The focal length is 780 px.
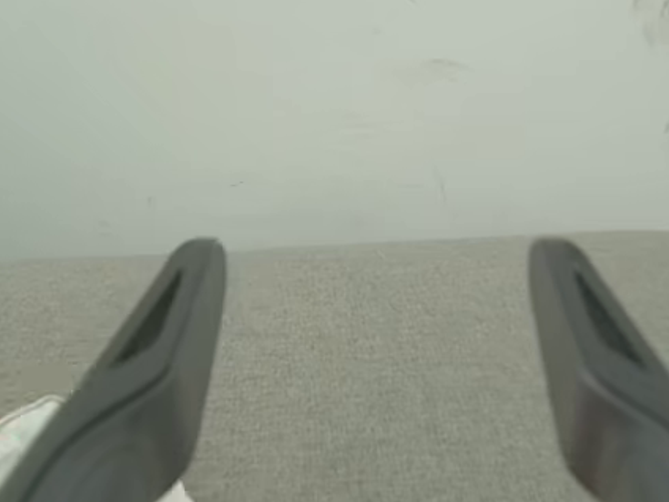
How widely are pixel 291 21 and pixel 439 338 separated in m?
0.299

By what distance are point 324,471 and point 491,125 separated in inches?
15.28

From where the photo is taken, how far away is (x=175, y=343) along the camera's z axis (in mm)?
91

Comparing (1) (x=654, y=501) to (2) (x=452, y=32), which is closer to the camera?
(1) (x=654, y=501)

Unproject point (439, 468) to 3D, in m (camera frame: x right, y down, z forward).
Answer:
(0.039, 0.081, 0.292)

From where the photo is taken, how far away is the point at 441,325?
14.83 inches

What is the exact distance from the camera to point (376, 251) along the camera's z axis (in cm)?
46.7

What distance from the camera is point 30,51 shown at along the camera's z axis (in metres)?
0.562

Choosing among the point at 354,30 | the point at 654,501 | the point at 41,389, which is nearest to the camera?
the point at 654,501

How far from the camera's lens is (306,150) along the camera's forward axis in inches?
23.96

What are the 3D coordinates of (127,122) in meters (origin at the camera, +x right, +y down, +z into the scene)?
(-0.159, -0.099, 0.591)

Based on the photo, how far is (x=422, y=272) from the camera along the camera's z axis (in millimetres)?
436

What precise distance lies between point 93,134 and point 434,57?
0.267 metres

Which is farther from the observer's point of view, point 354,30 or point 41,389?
point 354,30

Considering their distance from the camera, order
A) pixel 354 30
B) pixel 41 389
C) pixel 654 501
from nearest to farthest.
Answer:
pixel 654 501 < pixel 41 389 < pixel 354 30

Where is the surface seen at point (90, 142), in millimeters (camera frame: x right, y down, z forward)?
(-188, -84, 596)

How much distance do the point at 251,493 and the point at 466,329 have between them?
141mm

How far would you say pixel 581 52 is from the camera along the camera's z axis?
0.583 metres

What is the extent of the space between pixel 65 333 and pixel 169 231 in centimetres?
26.2

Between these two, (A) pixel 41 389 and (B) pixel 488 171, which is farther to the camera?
(B) pixel 488 171

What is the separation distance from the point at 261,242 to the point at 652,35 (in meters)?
0.353

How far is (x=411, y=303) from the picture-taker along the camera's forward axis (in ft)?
1.305

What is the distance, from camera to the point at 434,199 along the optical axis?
63.5cm
